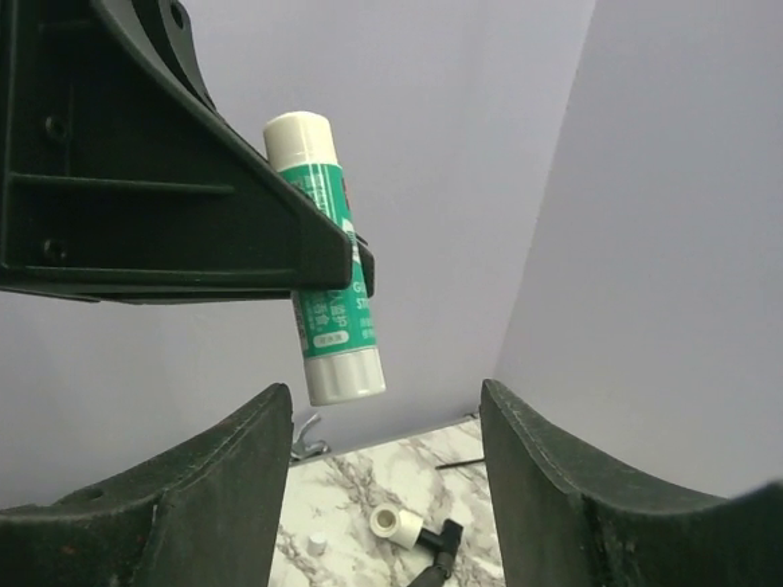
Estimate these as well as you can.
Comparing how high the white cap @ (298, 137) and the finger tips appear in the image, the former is higher.
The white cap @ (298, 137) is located 3 in from the end effector's fingertips.
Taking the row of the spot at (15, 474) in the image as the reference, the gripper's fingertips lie above it.
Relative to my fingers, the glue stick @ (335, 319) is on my left.
